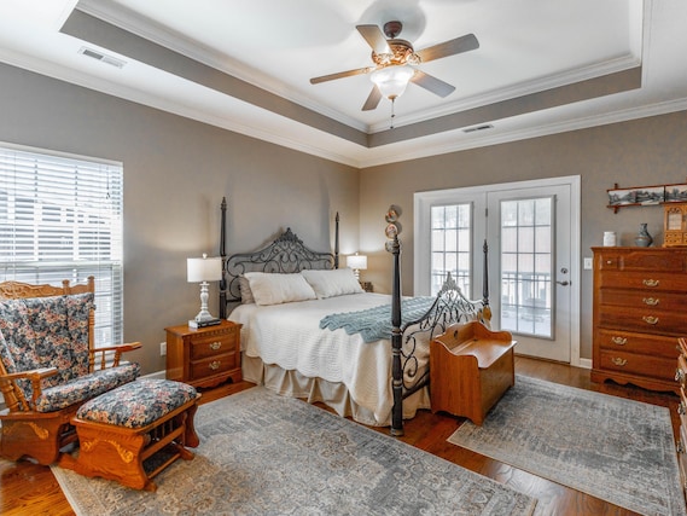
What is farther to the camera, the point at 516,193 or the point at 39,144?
the point at 516,193

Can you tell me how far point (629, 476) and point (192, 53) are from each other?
4218 mm

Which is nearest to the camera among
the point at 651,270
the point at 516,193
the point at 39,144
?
the point at 39,144

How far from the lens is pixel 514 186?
4.50 m

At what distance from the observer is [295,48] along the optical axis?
3.13m

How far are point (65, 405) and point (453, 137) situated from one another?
180 inches

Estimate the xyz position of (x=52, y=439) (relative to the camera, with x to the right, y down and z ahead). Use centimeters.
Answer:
(-167, 104, 211)

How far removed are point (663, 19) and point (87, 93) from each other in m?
4.15

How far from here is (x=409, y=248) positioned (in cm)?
540

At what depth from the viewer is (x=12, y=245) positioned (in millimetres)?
2705

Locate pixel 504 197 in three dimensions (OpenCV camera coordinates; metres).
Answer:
(1.97, -0.74, 4.60)

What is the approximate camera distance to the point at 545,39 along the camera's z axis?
3020mm

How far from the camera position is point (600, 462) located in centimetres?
227

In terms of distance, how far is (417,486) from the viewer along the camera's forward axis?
2039 millimetres

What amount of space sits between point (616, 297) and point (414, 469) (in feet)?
8.69

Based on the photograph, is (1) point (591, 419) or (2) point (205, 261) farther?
(2) point (205, 261)

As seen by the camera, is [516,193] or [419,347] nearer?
[419,347]

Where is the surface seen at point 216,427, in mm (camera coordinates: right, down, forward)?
(-918, 1224, 2688)

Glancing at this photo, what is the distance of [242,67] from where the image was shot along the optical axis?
11.3 ft

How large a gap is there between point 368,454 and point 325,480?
1.17 feet

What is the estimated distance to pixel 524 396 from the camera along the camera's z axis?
3262 millimetres

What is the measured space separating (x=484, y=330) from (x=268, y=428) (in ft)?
7.04

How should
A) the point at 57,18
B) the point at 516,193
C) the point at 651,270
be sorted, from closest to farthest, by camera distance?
the point at 57,18, the point at 651,270, the point at 516,193
